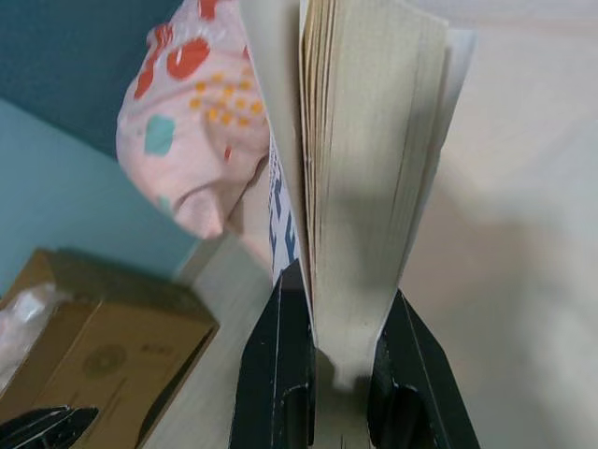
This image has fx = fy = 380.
Can you estimate how far the cardboard box at x=104, y=359 is from the point at x=334, y=361 (meters)? Round it. Number only.
Answer:
0.92
From the camera, how far is the cardboard box at x=104, y=359 (meters)? Round it. Number only.
Answer:
0.83
camera to the point at x=151, y=391 distance pls
I need it in meters. Round it. Number only.
Answer:
0.95
Tell me how far it is between the point at x=378, y=304 and the point at x=151, y=391. I need it in meters. Round it. Number only.
Answer:
1.05
which is nearer, the point at x=334, y=361 or the point at x=207, y=369
Answer:
point at x=334, y=361
